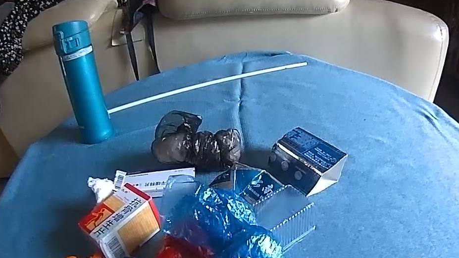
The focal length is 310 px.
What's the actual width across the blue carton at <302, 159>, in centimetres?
about 9.7 centimetres
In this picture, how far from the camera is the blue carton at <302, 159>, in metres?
about 0.385 metres
